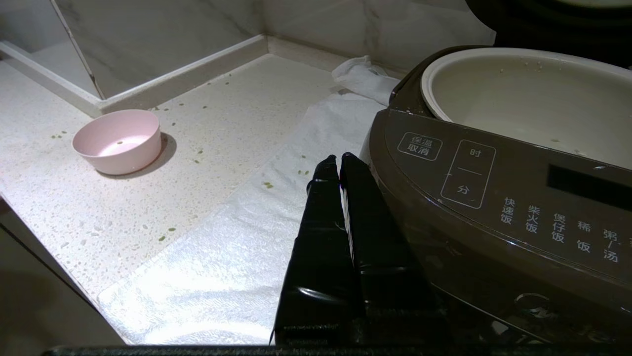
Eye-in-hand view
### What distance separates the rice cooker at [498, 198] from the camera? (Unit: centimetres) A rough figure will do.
Looks like 16 cm.

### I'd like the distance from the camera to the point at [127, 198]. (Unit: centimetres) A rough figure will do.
Its depth is about 44 cm.

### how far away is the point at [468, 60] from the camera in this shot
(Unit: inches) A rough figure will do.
I'd say 13 in.

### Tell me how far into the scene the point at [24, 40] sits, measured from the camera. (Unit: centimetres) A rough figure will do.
Roughly 60 cm.

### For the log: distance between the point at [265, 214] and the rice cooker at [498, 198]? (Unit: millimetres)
I get 291 mm.

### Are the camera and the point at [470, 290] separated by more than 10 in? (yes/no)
No

